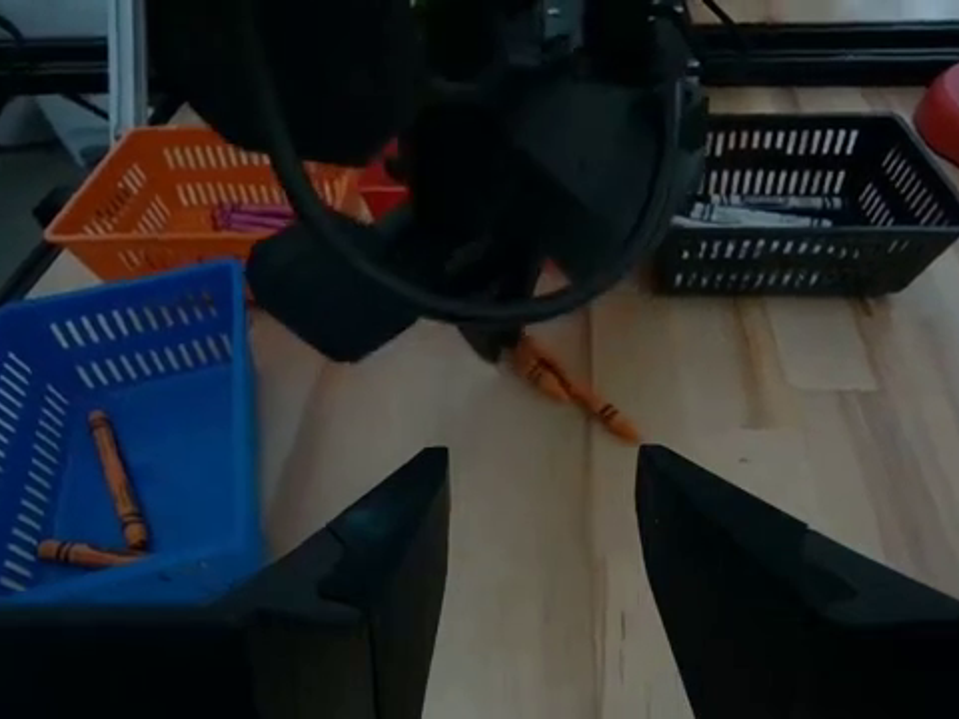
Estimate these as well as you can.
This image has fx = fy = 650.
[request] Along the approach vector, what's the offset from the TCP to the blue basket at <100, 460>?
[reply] About 160 mm, forward only.
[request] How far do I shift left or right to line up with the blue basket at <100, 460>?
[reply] Best guess: 184 mm left.
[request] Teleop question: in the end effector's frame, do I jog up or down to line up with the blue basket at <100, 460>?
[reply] It's down.
